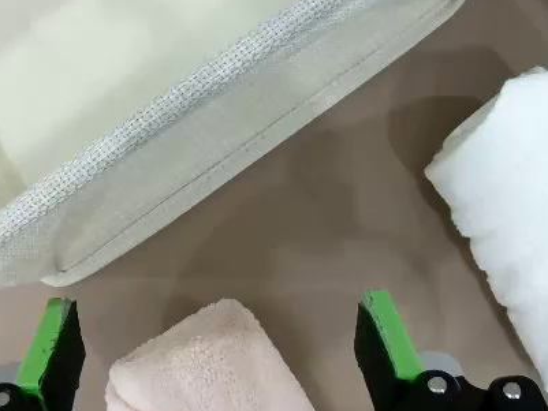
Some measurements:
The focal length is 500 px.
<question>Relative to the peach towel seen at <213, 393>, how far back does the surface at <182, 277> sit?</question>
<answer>0.067 meters</answer>
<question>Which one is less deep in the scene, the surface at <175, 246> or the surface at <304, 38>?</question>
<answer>the surface at <304, 38></answer>
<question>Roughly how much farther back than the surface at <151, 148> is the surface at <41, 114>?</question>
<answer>0.115 meters</answer>
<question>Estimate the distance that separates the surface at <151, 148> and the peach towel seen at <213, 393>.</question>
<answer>0.101 meters</answer>
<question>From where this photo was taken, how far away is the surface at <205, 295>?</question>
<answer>0.242 meters</answer>
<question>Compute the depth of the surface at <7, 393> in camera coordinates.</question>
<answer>0.090 meters</answer>
